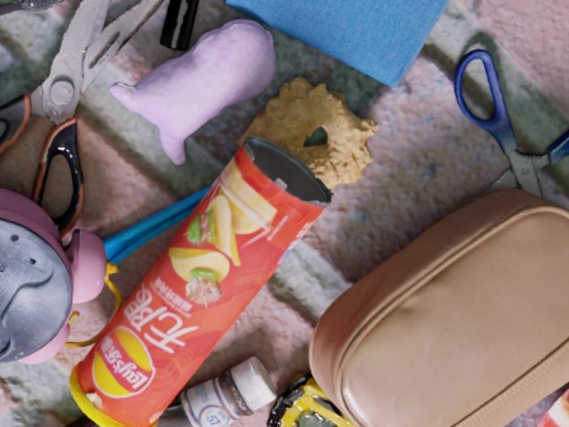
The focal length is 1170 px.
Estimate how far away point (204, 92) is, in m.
0.761
